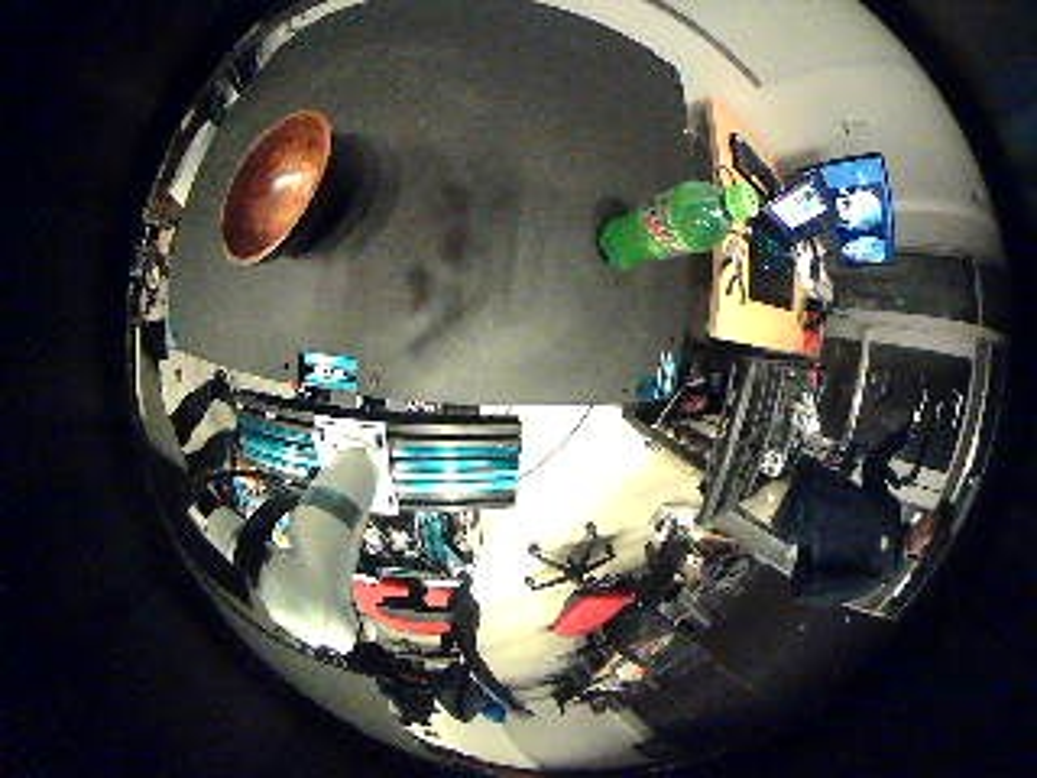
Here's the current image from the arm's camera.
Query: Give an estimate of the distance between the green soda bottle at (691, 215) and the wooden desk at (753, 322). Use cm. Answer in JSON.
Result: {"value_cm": 55.0}
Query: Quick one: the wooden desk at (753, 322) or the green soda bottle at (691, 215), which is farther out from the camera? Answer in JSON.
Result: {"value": "wooden desk"}
